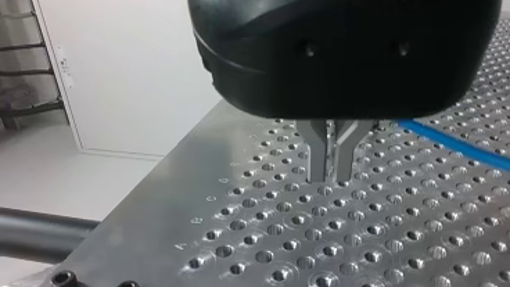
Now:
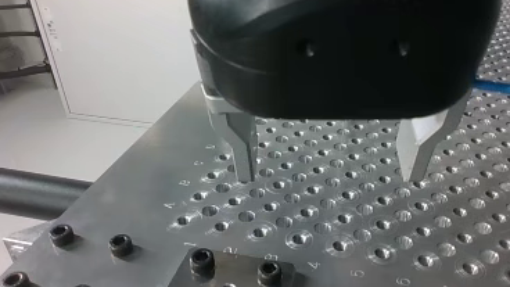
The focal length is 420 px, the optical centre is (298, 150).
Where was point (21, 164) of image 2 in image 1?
[33, 200]
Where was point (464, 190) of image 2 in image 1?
[501, 221]
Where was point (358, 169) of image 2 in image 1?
[382, 201]
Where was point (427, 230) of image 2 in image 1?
[465, 269]
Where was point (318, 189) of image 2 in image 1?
[340, 224]
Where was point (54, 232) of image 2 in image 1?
[56, 280]
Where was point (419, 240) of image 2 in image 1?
[457, 280]
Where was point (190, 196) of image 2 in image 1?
[203, 235]
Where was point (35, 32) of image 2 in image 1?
[49, 70]
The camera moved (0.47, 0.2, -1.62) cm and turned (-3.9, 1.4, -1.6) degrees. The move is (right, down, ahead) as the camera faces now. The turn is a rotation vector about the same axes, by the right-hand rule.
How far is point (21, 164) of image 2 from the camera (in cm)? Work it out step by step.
In image 1: (33, 200)
Lens distortion: small
Without the rotation = (33, 200) rotated by (3.9, -1.4, 1.6) degrees = (19, 164)
Parallax in x = 19 - 21 = -2 px, too small to triangulate
Estimated depth ≈ 137.6 cm
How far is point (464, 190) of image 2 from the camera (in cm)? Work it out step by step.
In image 1: (501, 221)
Lens distortion: small
Without the rotation = (501, 221) rotated by (3.9, -1.4, 1.6) degrees = (485, 197)
Parallax in x = 485 - 464 = 21 px
Pixels from centre = 485 - 298 = 187 px
Depth = (focal length × move right - pixels from centre × move ahead) / parallax = (420 × 0.47 - 187 × (-1.62)) / 21 = (197.4 - (-302.94)) / 21 = 500.34 / 21 = 23.8 cm
